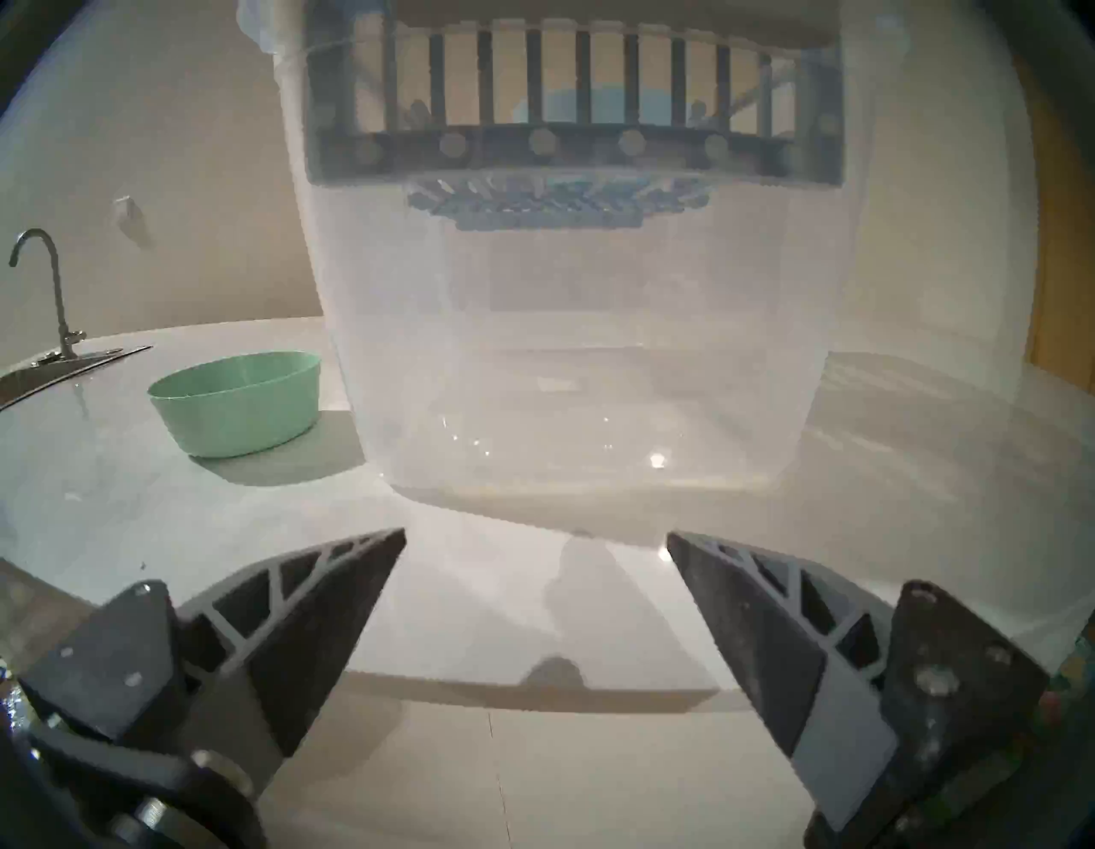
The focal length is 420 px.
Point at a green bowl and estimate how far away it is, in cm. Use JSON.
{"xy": [238, 402], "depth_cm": 22.8}
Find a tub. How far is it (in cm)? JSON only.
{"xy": [582, 356], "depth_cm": 18.0}
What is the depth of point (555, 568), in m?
0.160
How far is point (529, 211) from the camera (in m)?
0.153
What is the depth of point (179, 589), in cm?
13.9
